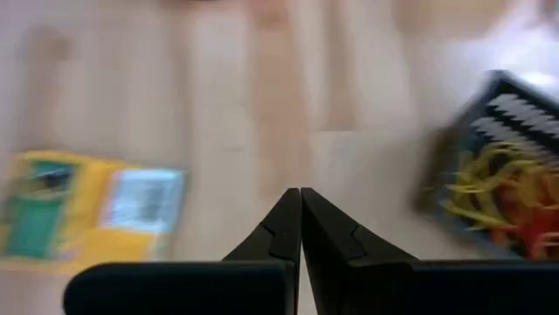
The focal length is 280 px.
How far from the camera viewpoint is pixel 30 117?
200 millimetres

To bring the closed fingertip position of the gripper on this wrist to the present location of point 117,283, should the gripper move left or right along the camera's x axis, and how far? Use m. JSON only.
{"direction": "left", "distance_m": 0.030}

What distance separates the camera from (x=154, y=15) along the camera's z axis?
23.0 centimetres

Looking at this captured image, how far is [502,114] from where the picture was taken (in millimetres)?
232

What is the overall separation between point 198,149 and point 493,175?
22.5 centimetres

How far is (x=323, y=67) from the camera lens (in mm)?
235

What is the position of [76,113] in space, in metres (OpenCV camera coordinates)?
(-0.146, -0.031, 0.204)

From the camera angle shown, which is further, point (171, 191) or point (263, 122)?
point (263, 122)

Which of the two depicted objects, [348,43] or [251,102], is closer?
[251,102]

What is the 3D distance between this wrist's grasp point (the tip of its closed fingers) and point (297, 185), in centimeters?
10.0

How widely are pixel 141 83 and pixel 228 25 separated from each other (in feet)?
0.277

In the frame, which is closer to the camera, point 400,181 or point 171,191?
point 171,191

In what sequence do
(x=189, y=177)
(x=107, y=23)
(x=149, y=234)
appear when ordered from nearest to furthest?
(x=149, y=234), (x=189, y=177), (x=107, y=23)

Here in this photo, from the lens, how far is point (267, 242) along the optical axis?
0.216 feet

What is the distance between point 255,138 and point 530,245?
21.4 cm

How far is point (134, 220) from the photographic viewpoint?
182 millimetres

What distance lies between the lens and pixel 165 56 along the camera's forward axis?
22.2 centimetres

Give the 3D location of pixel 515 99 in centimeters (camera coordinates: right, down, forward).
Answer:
(19.8, -4.7, 23.4)

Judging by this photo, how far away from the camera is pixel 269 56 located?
0.232 m

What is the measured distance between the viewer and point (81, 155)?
19.7 centimetres

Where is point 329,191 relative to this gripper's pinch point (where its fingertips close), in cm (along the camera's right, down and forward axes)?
(2.8, 0.8, 10.1)

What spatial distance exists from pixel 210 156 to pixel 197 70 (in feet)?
0.229

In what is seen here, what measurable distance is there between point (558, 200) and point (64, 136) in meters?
0.364

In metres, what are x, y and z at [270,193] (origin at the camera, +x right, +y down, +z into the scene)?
(-0.005, 0.027, 0.205)

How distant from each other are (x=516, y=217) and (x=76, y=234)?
12.01 inches

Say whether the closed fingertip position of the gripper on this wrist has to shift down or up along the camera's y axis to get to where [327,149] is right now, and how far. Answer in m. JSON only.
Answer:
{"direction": "up", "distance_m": 0.023}

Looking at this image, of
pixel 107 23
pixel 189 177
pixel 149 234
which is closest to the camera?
pixel 149 234
